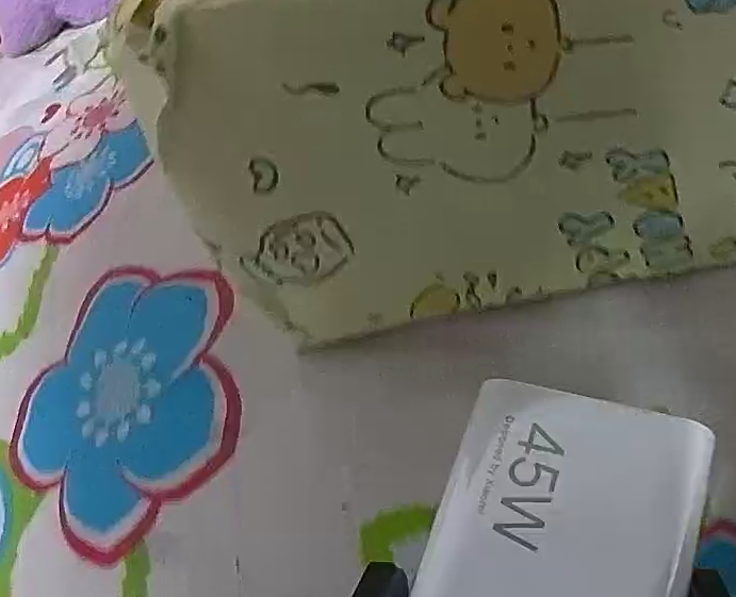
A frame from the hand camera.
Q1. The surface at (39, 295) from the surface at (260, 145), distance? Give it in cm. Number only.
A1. 15.6

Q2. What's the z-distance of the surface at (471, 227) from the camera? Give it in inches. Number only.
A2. 5.2

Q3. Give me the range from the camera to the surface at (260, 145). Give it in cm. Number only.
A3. 11.2

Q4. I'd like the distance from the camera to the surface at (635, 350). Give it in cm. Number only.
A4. 14.4

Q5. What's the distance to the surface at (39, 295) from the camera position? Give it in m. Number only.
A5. 0.225

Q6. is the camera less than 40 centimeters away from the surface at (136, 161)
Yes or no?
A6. yes

